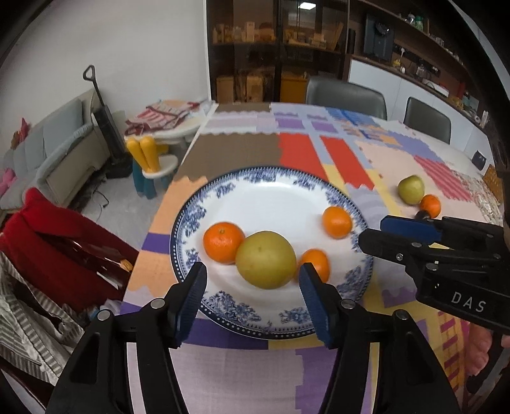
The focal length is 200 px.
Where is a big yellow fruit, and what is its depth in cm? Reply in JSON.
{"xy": [264, 258], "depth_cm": 14.4}
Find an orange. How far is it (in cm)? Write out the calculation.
Position in the image: (223, 238)
Endpoints: (214, 260), (230, 222)
Size in pixels = √((230 − 214)² + (260 − 222)²) = 41 px
Real size ≈ 3.7 cm
Depth = focal length × real size / size in pixels = 200 × 3.7 / 41 = 18.0 cm
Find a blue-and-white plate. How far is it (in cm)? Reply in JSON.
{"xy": [286, 202], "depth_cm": 24.3}
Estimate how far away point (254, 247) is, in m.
0.149
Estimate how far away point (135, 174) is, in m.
1.207
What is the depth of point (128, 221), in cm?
118.9
